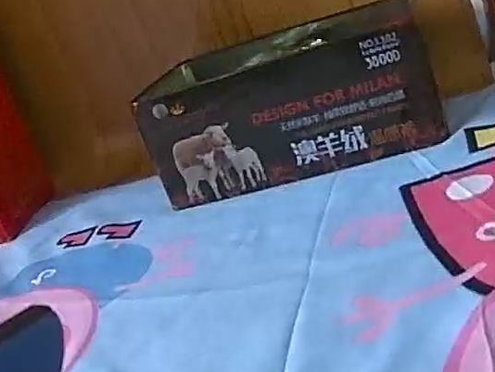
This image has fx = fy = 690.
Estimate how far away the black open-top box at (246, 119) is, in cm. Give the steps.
Real size ≈ 20.1 cm
Edges: (145, 149), (431, 65)
Apparent size = √((431 - 145)² + (149 - 65)²) = 298 px
Depth = focal length · real size / apparent size = 690 · 20.1 / 298 = 46.5 cm
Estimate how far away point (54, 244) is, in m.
0.499
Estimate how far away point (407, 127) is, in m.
0.436
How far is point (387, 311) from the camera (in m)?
0.280
